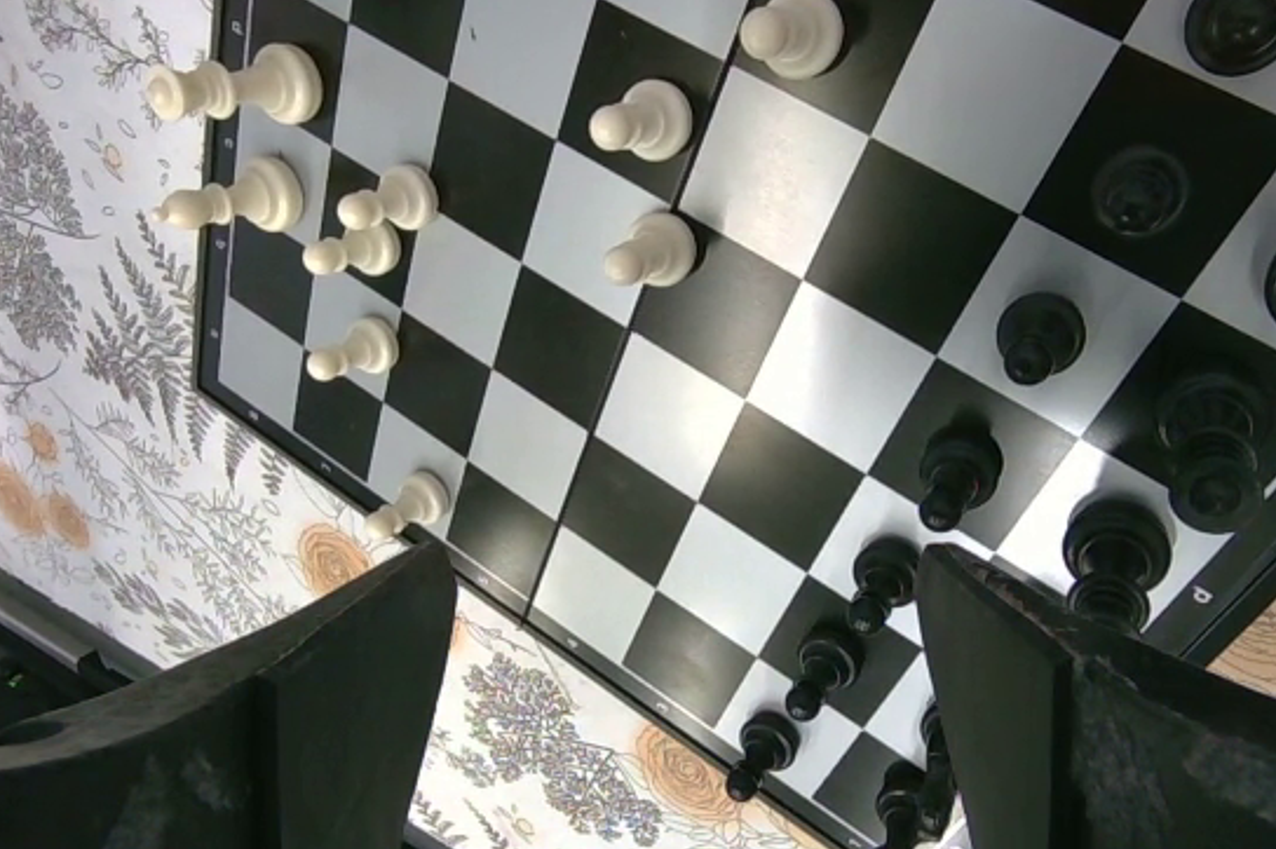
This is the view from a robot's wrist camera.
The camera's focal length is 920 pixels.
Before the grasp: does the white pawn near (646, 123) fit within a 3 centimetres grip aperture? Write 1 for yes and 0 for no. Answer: 1
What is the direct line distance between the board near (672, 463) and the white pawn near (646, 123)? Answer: Just about 8.1 centimetres.
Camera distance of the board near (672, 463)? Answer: 22.5 centimetres from the camera.
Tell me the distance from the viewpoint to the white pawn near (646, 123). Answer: Around 18.1 centimetres.
